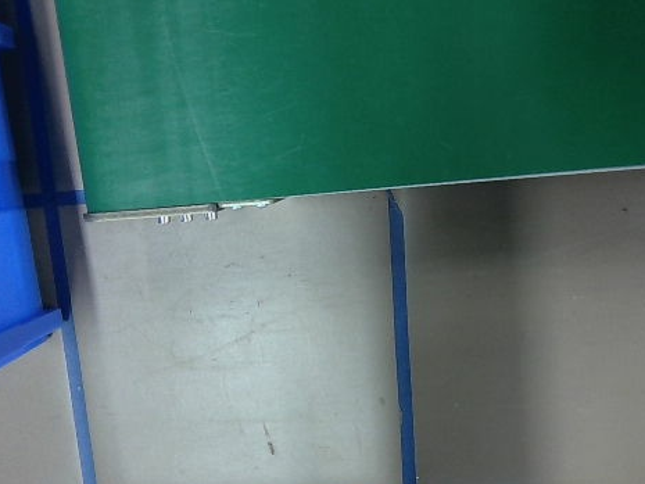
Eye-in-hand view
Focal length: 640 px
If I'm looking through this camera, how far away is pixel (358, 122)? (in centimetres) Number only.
37.1

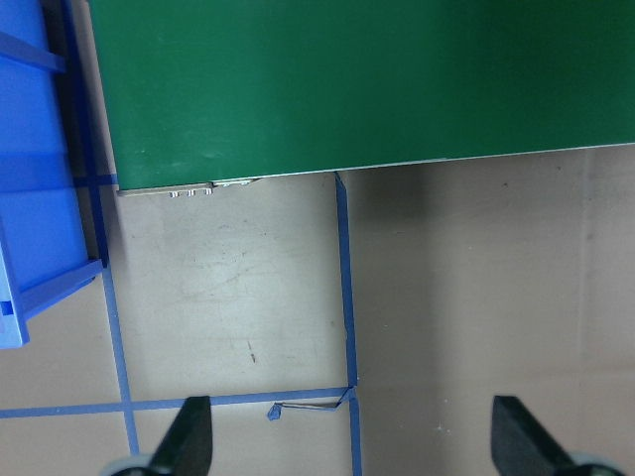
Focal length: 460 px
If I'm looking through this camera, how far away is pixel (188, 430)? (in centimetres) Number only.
12.2

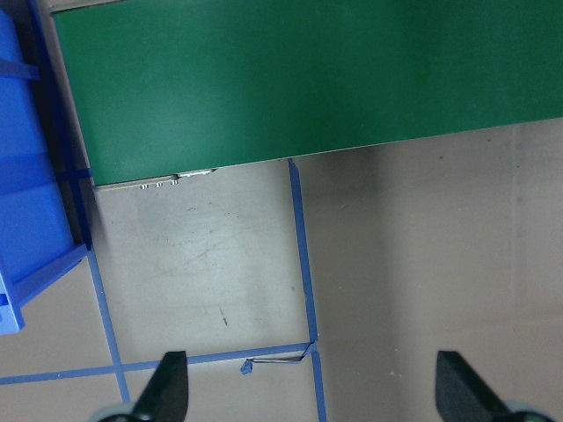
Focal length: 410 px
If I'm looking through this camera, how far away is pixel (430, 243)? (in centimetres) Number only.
46.1

